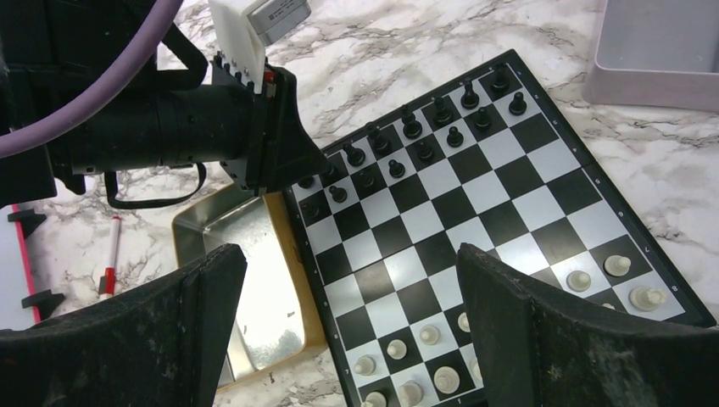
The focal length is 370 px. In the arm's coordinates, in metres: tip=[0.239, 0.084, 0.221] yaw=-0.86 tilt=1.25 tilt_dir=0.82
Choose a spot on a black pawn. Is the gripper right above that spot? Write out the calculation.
Black pawn: at (517, 105)
Spot straight below the gripper: (429, 301)
Error right in the image ~ 0.096 m
Error up in the image ~ 0.172 m
Image right, in the arm's axes = (cos(yaw), sin(yaw)) = (cos(-0.86), sin(-0.86)) = (0.652, -0.758)
Image up, in the arm's axes = (-sin(yaw), cos(yaw)) = (0.758, 0.652)
Move = error right * image right + error up * image up = 0.096 * (0.652, -0.758) + 0.172 * (0.758, 0.652) = (0.193, 0.039) m
New position = tip + move = (0.239, 0.084) + (0.193, 0.039) = (0.432, 0.123) m
Distance to move = sqrt(0.193**2 + 0.039**2) = 0.197 m
Lined up (within 0.02 m)? 0.197 >= 0.02, so no
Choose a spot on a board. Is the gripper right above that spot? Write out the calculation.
Board: at (513, 192)
Spot straight below the gripper: (429, 301)
Error right in the image ~ 0.081 m
Error up in the image ~ 0.089 m
Image right, in the arm's axes = (cos(yaw), sin(yaw)) = (cos(-0.86), sin(-0.86)) = (0.652, -0.758)
Image up, in the arm's axes = (-sin(yaw), cos(yaw)) = (0.758, 0.652)
Move = error right * image right + error up * image up = 0.081 * (0.652, -0.758) + 0.089 * (0.758, 0.652) = (0.120, -0.003) m
New position = tip + move = (0.239, 0.084) + (0.120, -0.003) = (0.359, 0.081) m
Distance to move = sqrt(0.120**2 + (-0.003)**2) = 0.120 m
Lined up (within 0.02 m)? 0.120 >= 0.02, so no
